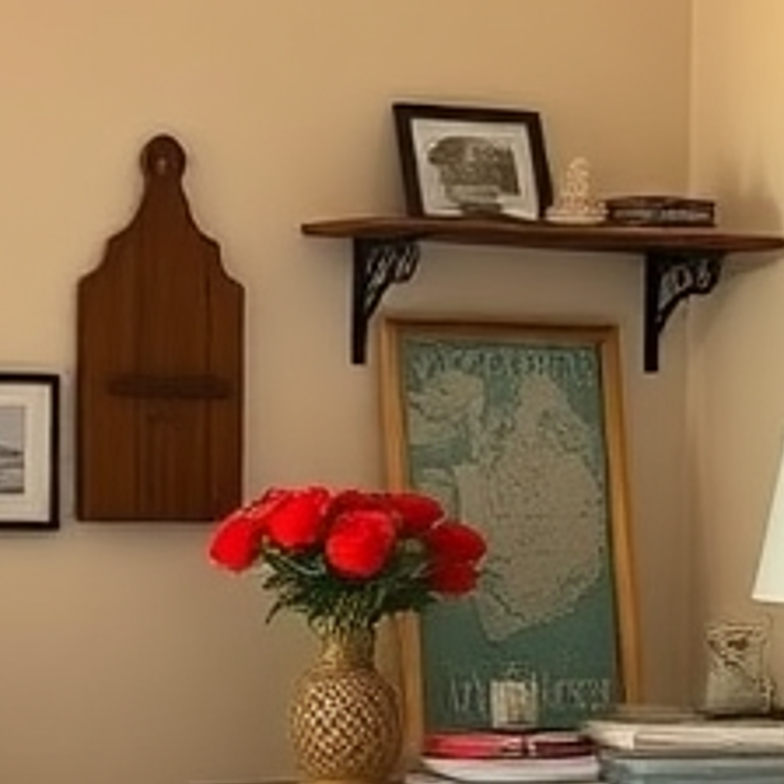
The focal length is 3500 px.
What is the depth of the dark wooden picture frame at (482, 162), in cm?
532.4
